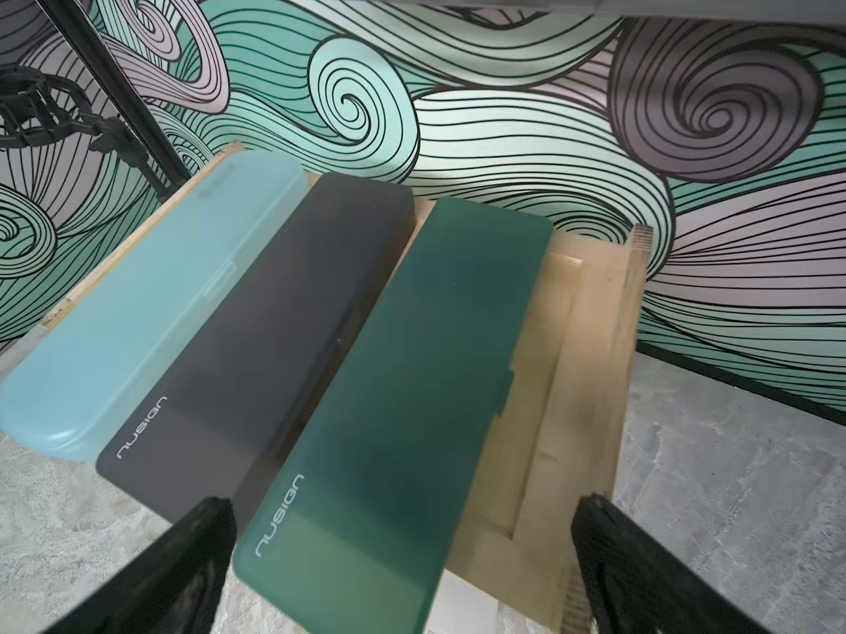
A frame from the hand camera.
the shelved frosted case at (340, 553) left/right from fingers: Left 21 millimeters.
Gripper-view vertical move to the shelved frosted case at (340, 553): Down.
